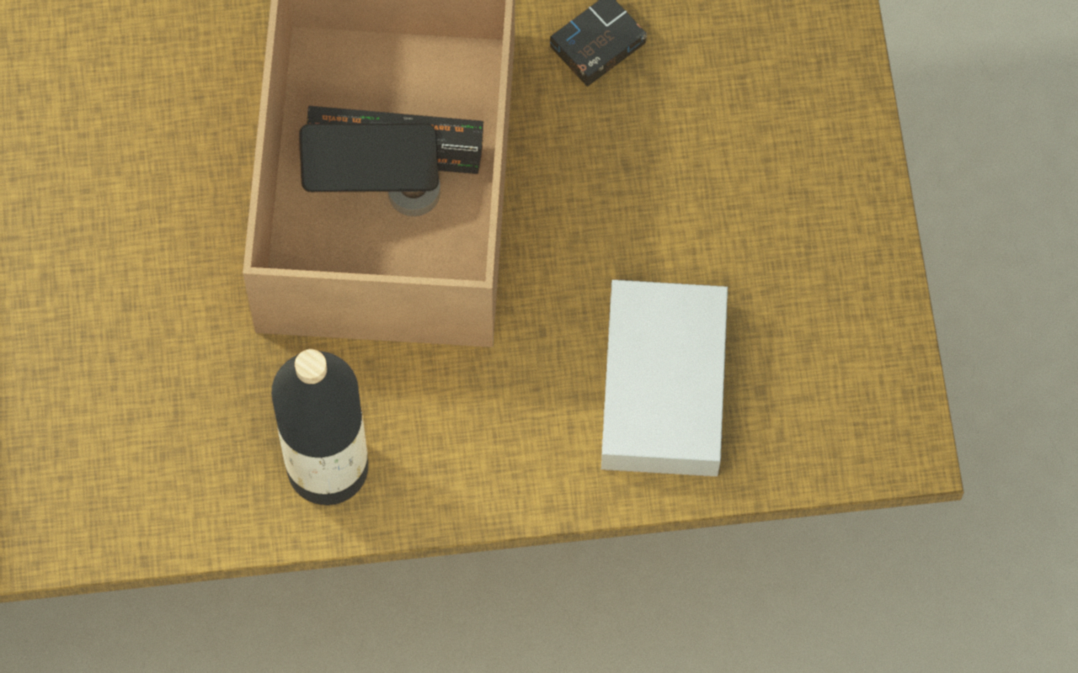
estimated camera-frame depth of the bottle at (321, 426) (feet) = 10
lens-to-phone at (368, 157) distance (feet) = 11
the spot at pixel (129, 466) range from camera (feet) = 11
